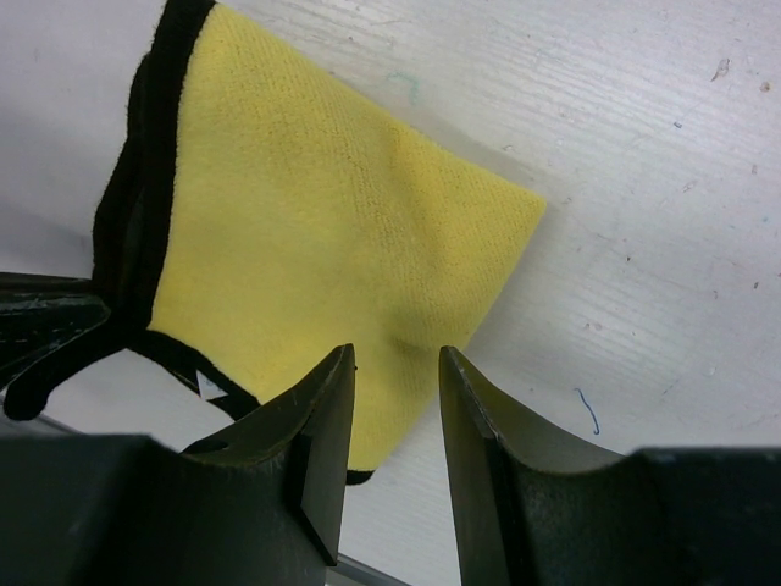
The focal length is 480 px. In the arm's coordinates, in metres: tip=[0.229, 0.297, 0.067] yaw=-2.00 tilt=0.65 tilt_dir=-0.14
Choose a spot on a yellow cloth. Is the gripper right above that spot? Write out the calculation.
Yellow cloth: at (330, 228)
Where the gripper would land: (412, 330)
Offset right in the picture ≈ -0.028 m
Offset up in the picture ≈ 0.037 m
Picture right, in the arm's axes = (cos(yaw), sin(yaw)) = (cos(-2.00), sin(-2.00)) = (-0.416, -0.909)
Picture up, in the arm's axes = (-sin(yaw), cos(yaw)) = (0.909, -0.416)
Move = offset right * picture right + offset up * picture up = -0.028 * (-0.416, -0.909) + 0.037 * (0.909, -0.416) = (0.045, 0.010) m
Target = tip + move = (0.229, 0.297) + (0.045, 0.010) = (0.274, 0.307) m
Length of the move = sqrt(0.045^2 + 0.010^2) = 0.046 m
Lined up (within 0.02 m)? 0.046 >= 0.02, so no
